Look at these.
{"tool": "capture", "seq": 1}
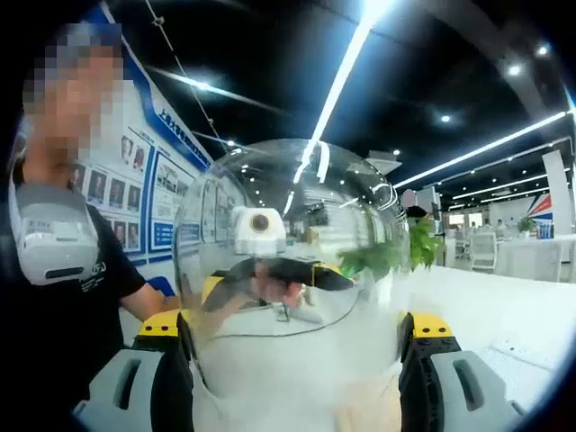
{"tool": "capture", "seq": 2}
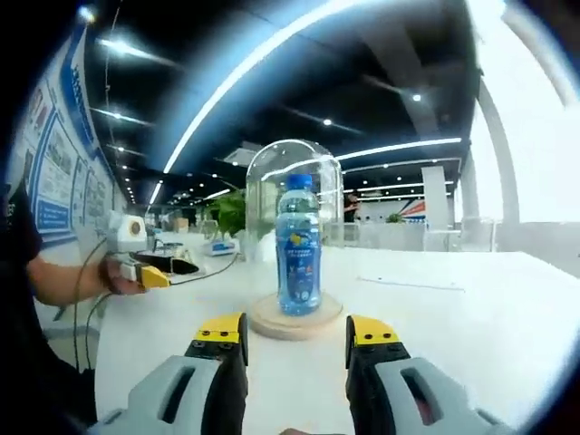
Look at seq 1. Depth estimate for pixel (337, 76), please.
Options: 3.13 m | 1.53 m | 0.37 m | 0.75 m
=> 1.53 m
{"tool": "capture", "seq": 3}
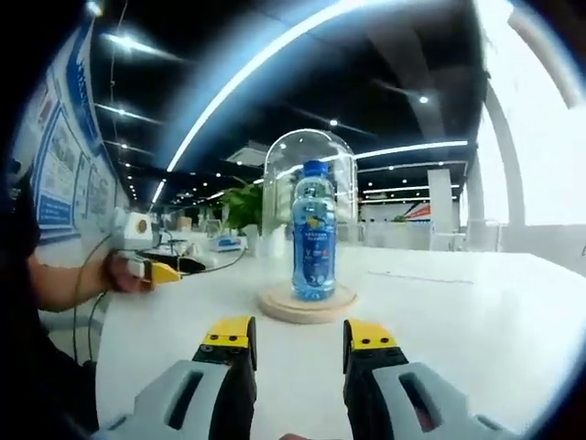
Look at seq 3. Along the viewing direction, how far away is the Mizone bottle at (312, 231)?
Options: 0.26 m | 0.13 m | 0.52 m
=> 0.26 m
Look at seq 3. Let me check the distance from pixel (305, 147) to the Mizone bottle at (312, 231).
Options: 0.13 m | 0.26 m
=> 0.13 m
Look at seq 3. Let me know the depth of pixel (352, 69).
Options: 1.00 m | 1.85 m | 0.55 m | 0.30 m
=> 1.85 m
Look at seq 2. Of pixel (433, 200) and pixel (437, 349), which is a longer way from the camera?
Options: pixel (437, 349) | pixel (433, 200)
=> pixel (433, 200)
